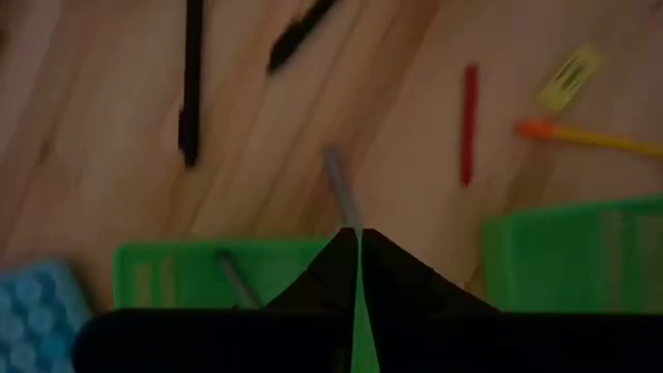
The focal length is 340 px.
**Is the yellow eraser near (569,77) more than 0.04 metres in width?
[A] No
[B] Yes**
A

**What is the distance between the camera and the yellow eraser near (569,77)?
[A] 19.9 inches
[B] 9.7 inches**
B

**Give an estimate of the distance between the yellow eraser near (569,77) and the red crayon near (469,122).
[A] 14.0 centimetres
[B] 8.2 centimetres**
B

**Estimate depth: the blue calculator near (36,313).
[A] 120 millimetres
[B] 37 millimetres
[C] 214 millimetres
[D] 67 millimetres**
C

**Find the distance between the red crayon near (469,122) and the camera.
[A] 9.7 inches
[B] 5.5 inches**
A

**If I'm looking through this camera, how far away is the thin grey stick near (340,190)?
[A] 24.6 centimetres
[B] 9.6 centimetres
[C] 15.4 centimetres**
A

